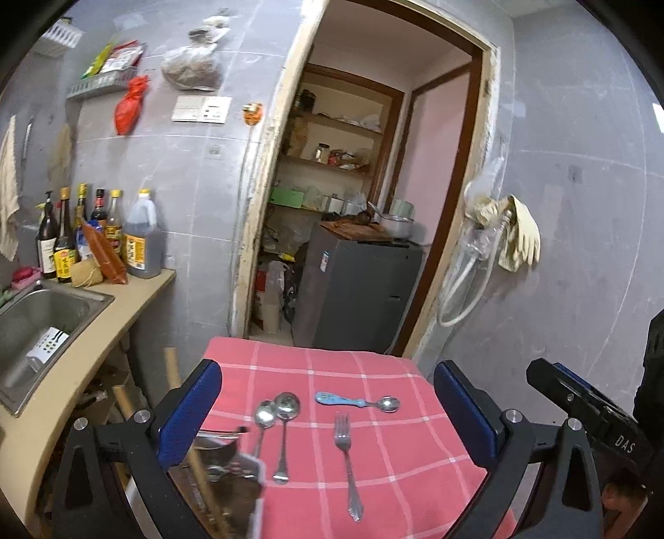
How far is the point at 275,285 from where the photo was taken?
168.7cm

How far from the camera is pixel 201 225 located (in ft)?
2.19

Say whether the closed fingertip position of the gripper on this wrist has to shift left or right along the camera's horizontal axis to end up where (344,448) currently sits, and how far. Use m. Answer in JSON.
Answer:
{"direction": "right", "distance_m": 0.024}

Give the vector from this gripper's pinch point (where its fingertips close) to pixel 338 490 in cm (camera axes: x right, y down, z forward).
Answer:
(1.4, 22.6, 12.6)

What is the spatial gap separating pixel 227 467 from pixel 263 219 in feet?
2.34

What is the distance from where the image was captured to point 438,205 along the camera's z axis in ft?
3.99

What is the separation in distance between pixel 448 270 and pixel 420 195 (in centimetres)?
73.8

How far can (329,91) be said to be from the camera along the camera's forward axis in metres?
1.62

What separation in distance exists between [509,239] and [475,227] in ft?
0.51

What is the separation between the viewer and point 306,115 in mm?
1625

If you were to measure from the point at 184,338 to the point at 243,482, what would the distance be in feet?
2.63

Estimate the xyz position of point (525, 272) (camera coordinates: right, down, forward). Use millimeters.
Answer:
(636, -56, 643)

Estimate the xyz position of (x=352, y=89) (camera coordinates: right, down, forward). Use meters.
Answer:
(0.201, -1.620, 1.600)

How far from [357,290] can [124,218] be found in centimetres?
104.9

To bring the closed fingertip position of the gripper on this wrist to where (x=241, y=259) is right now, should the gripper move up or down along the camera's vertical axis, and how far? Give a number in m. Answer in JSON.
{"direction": "up", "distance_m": 0.127}

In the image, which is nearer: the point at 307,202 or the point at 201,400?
the point at 201,400

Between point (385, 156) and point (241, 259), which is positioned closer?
point (241, 259)

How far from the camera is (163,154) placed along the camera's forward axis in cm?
55.2

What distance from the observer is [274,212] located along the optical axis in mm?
1928

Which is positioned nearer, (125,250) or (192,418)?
(192,418)

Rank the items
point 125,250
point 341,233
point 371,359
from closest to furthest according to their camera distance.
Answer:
1. point 371,359
2. point 125,250
3. point 341,233

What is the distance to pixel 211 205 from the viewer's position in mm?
651

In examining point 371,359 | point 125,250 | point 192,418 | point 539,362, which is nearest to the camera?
point 192,418

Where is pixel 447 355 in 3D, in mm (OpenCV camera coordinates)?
(499, 276, 968)

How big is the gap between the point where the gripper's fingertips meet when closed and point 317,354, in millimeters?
385

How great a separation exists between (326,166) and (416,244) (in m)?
1.02

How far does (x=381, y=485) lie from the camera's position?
268 mm
